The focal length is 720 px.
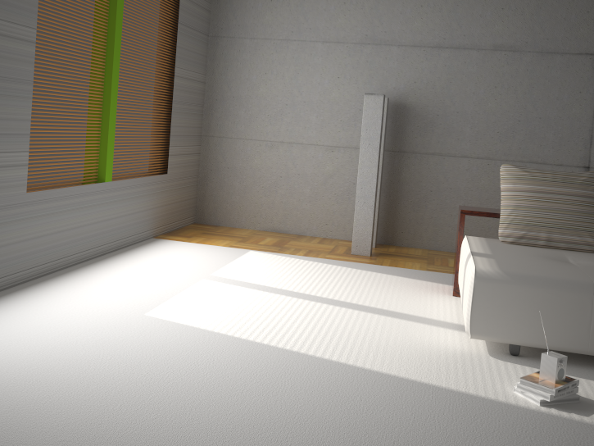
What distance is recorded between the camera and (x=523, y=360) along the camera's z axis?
4.50 m

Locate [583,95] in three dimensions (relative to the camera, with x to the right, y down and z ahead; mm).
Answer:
(3117, -1391, 7963)

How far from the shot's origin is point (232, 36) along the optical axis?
8612 millimetres

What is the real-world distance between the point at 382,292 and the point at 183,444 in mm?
3295

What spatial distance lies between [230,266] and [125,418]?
343 cm

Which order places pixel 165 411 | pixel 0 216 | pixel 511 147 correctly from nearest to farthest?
pixel 165 411 → pixel 0 216 → pixel 511 147

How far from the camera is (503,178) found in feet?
19.4

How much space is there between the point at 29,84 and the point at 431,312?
3.34m

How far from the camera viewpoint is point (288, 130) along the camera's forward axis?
8.62m

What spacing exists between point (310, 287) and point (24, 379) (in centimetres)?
288

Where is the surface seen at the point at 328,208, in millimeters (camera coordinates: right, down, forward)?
(377, -174, 8638)

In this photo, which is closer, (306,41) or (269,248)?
(269,248)

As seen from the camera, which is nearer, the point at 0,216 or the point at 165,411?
the point at 165,411

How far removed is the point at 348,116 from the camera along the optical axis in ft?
27.8

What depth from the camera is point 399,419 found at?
3.40m

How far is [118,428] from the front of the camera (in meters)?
3.01

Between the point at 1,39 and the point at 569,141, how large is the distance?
6.03 meters

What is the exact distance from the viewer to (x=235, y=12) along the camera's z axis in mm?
8569

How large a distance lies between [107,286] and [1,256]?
81cm

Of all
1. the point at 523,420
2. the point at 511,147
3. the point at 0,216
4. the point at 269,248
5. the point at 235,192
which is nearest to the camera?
the point at 523,420

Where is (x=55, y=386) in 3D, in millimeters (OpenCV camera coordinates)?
(-1122, 756, 3385)

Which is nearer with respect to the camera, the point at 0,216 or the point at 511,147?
the point at 0,216

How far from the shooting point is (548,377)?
3.83 meters
